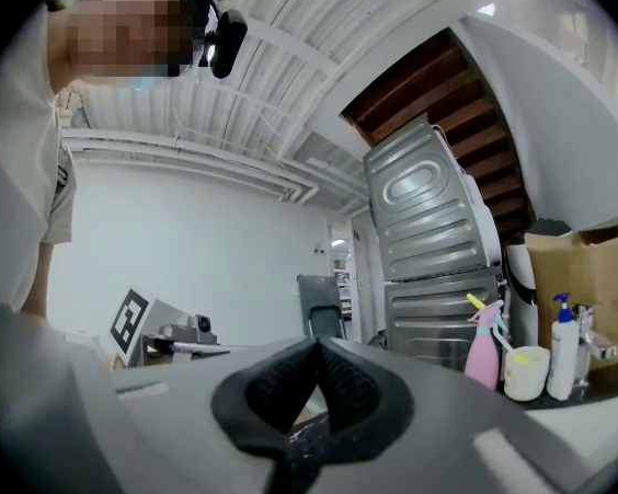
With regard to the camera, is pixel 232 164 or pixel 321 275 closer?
pixel 232 164

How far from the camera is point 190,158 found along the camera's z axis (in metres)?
1.542

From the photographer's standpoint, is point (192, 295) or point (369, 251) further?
point (369, 251)

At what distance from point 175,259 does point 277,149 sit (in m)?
1.749

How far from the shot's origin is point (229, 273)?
1.732 meters

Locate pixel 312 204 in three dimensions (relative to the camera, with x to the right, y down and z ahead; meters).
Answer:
(0.061, -0.715, 2.725)

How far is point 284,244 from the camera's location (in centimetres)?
222.1

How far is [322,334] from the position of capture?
1.790 m

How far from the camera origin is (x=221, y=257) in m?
1.738

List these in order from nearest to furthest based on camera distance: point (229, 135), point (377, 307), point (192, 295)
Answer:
point (192, 295)
point (229, 135)
point (377, 307)

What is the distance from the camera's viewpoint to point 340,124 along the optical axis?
141.5 centimetres

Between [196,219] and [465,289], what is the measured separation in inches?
90.13

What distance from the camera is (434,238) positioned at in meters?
0.609

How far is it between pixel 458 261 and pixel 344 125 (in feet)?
5.171

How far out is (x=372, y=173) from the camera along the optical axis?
0.943 m

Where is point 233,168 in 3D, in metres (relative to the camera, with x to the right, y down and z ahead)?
(-0.907, -0.954, 1.827)

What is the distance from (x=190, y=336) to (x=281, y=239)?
2104 millimetres

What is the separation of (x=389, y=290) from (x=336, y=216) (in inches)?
92.30

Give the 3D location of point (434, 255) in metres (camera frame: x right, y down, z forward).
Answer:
(0.536, 0.032, 0.600)

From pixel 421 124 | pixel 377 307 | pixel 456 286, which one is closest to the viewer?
pixel 456 286

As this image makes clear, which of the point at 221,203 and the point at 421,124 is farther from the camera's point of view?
the point at 221,203

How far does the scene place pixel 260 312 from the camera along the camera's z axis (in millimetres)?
1771

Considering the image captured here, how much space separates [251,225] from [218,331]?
129.0 cm
